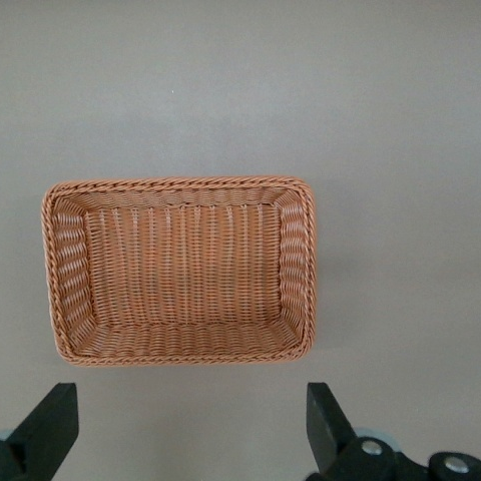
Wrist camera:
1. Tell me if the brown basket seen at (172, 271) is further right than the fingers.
no
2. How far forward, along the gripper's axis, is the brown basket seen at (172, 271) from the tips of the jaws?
15.2 in
